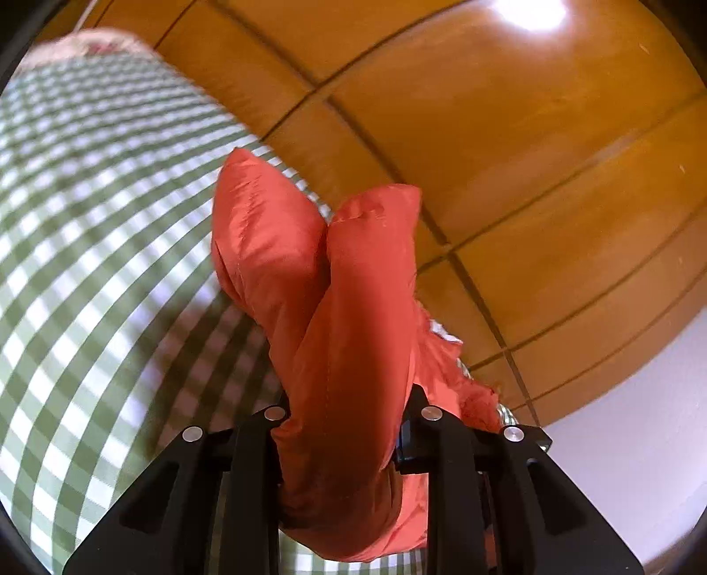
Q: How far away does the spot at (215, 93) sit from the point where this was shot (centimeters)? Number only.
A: 34.8
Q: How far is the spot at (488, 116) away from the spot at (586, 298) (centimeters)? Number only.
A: 52.7
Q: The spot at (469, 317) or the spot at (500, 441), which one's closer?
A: spot at (500, 441)
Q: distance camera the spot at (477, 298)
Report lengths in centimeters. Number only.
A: 57.2
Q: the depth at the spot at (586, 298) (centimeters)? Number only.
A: 52.5
